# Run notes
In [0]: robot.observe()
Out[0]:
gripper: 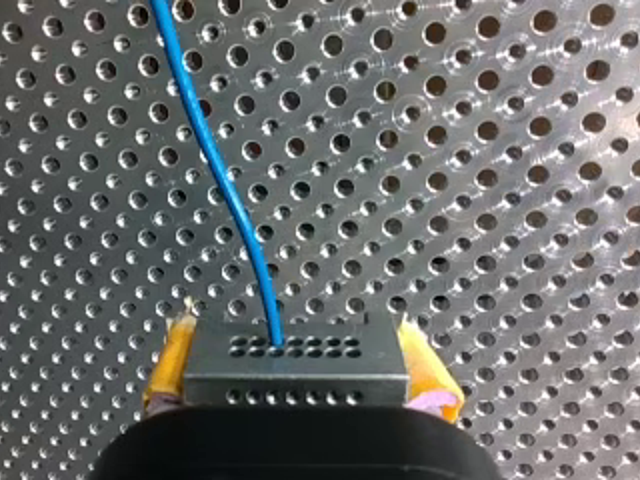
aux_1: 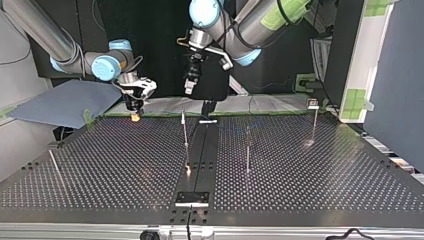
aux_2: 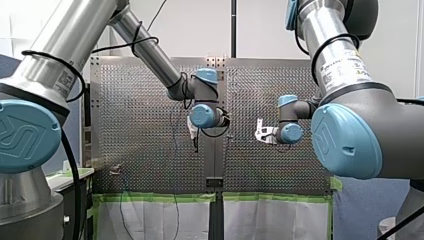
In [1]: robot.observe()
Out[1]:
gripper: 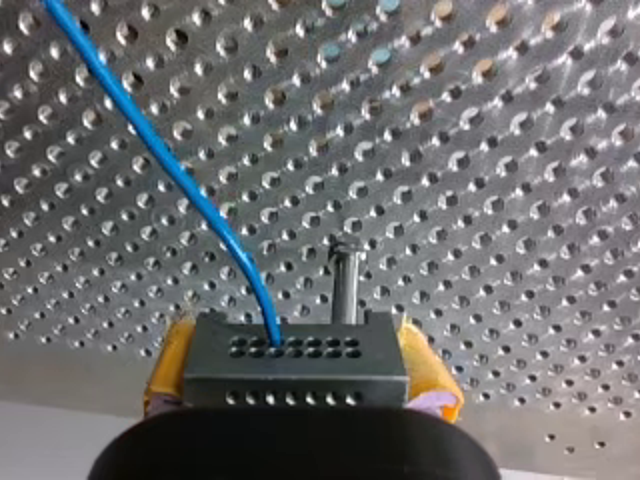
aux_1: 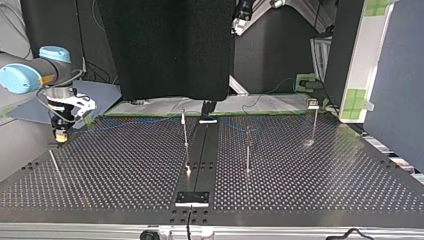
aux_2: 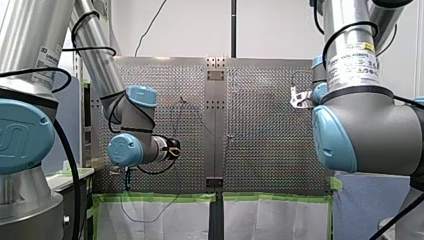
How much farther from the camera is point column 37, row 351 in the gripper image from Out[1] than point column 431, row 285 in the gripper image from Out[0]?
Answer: 7.7 cm
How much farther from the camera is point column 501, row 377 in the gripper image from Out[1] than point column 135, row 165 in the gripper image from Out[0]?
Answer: 6.3 cm
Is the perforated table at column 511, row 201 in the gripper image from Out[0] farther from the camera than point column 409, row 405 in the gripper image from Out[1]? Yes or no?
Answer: Yes
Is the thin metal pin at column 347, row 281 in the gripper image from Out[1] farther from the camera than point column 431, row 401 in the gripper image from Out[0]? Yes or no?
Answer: Yes
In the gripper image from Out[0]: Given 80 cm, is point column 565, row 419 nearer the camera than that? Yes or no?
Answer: Yes
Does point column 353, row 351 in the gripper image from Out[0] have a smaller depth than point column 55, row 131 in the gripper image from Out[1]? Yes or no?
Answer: Yes
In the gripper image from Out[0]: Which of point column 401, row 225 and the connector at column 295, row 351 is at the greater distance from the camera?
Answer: Point column 401, row 225
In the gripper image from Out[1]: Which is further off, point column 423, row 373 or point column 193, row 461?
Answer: Point column 423, row 373
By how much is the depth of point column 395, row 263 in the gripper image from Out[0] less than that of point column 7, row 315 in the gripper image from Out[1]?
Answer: 5.5 cm
